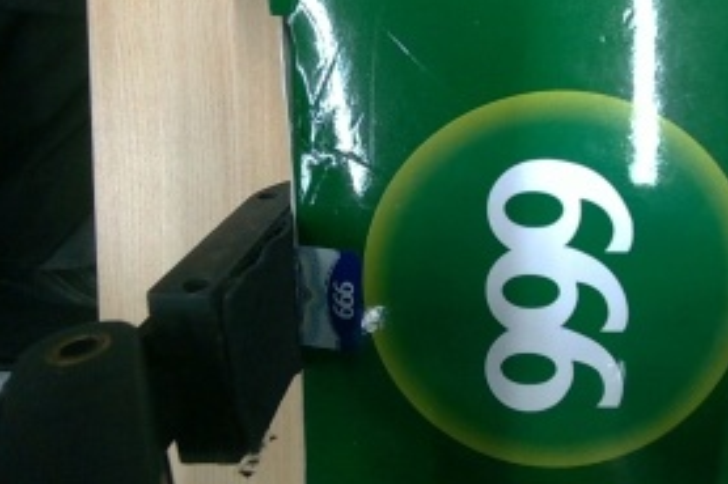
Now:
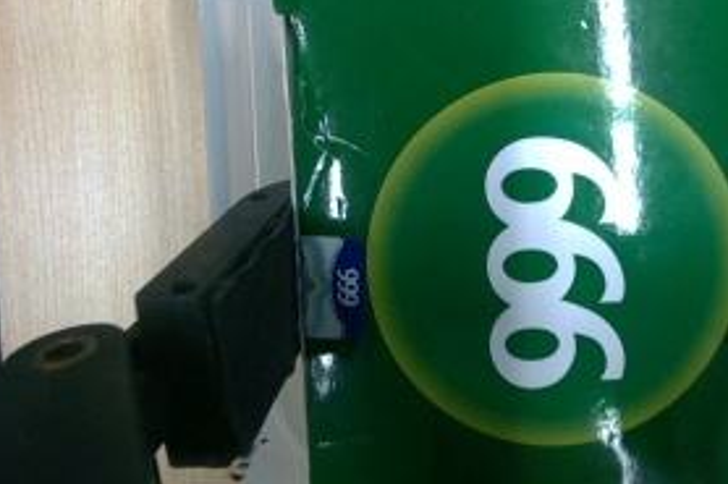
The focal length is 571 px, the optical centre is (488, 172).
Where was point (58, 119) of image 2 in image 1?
[146, 100]
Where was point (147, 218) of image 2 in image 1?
[214, 179]
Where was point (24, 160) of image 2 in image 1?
[119, 133]
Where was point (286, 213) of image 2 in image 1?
on the gripper
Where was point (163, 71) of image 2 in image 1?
[228, 65]
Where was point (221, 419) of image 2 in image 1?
on the gripper
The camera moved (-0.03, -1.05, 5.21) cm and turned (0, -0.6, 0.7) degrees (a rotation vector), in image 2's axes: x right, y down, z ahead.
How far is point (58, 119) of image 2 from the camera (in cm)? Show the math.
In image 1: (146, 100)
Lens distortion: small
Without the rotation = (146, 100) rotated by (0, 0.6, -0.7) degrees = (153, 105)
Disparity in x = 153 − 58 = 95 px
Pixels from centre = 153 − 488 = -335 px
Depth = (focal length × move right − pixels from centre × move ahead) / disparity = (571 × (-0.03) − (-335) × 5.21) / 95 = (-17.13 − (-1745.35)) / 95 = 1728.22 / 95 = 18.2 cm
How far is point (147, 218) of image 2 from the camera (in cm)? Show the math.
In image 1: (214, 179)
Lens distortion: small
Without the rotation = (214, 179) rotated by (0, 0.6, -0.7) degrees = (221, 182)
Disparity in x = 221 − 147 = 74 px
Pixels from centre = 221 − 488 = -267 px
Depth = (focal length × move right − pixels from centre × move ahead) / disparity = (571 × (-0.03) − (-267) × 5.21) / 74 = (-17.13 − (-1391.07)) / 74 = 1373.94 / 74 = 18.6 cm
